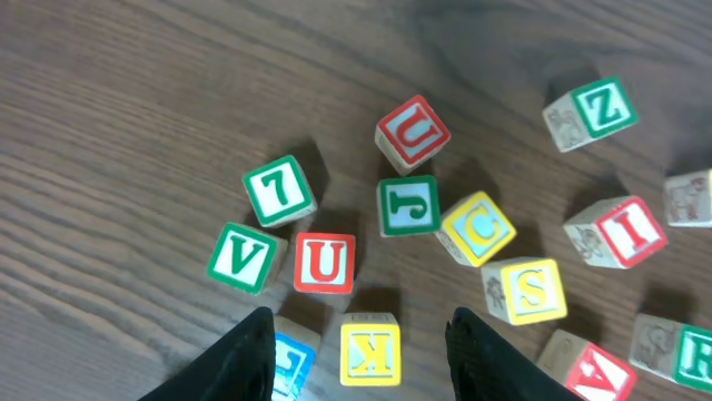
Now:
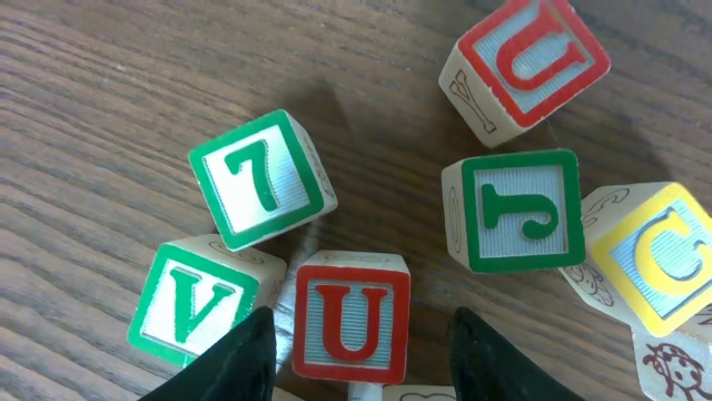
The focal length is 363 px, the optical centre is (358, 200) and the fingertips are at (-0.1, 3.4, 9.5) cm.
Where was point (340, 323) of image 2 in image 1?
[320, 261]
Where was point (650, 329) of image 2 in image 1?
[472, 263]
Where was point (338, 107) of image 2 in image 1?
[319, 153]
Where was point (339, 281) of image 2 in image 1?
[319, 240]
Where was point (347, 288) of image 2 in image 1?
[323, 243]
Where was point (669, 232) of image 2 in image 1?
[479, 215]
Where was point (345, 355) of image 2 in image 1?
[321, 278]
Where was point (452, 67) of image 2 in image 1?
[378, 133]
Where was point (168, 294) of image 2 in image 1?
[228, 249]
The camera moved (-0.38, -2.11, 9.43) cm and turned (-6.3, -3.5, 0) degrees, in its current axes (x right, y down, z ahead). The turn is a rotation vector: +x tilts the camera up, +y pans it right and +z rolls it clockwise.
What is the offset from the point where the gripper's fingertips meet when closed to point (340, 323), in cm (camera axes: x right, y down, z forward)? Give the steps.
Same point in image 1: (320, 261)
Lens distortion: small
Corrected for the turn = (320, 261) rotated by (6.3, 3.5, 0) degrees = (343, 220)
Shift in y = 220 - 323 = -103 px
Pixels from centre = 220 - 200 = 20 px
Depth = (focal length * move down - pixels from centre * move ahead) / shift = (363 * (-2.11) - 20 * 9.43) / (-103) = (-765.93 - 188.6) / (-103) = -954.53 / (-103) = 9.3 cm
Right of the camera = (x - centre x) * depth / focal length = (340 - 358) * 9.3 / 363 = -0.5 cm
Down from the camera = (y - centre y) * depth / focal length = (323 - 200) * 9.3 / 363 = 3.2 cm
Offset = (right, down, depth) - fingertips = (-0.5, 3.2, 9.3) - (-0.1, 3.4, 9.5) = (-0.4, -0.2, -0.2) cm
Between the fingers? yes
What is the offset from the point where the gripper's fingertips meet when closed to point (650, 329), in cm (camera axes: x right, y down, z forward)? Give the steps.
Same point in image 1: (472, 263)
Lens distortion: small
Corrected for the turn = (472, 263) rotated by (6.3, 3.5, 0) degrees = (495, 223)
Shift in x = 495 - 650 = -155 px
Pixels from centre = 495 - 358 = 137 px
Depth = (focal length * move right - pixels from centre * move ahead) / shift = (363 * (-0.38) - 137 * 9.43) / (-155) = (-137.94 - 1291.91) / (-155) = -1429.85 / (-155) = 9.2 cm
Right of the camera = (x - centre x) * depth / focal length = (650 - 358) * 9.2 / 363 = 7.4 cm
Down from the camera = (y - centre y) * depth / focal length = (329 - 200) * 9.2 / 363 = 3.3 cm
Offset = (right, down, depth) - fingertips = (7.4, 3.3, 9.2) - (-0.1, 3.4, 9.5) = (7.5, -0.1, -0.3) cm
Between the fingers? no
